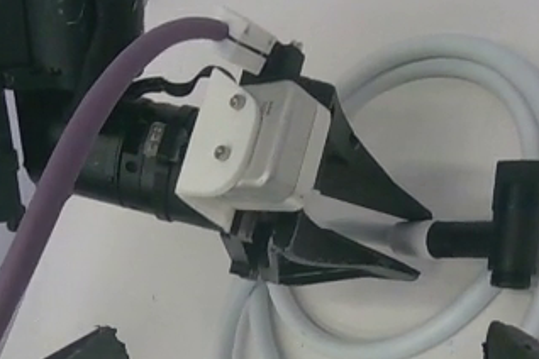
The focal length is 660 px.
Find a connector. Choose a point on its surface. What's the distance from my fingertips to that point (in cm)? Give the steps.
Where the fingertips would meet: pixel (305, 341), depth ≈ 14.9 cm
Connector: pixel (248, 43), depth ≈ 23.2 cm
Ahead = object depth − fingertip depth = 23.2 − 14.9 = 8.3 cm
Right of the fingertips ≈ -2.1 cm
Down from the fingertips ≈ -9.5 cm
Distance = √(ahead² + right² + down²) = √(8.3² + (-2.1)² + (-9.5)²) = 12.8 cm
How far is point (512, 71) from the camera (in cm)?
39.4
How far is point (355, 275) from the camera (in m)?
0.366
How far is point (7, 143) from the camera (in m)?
0.289
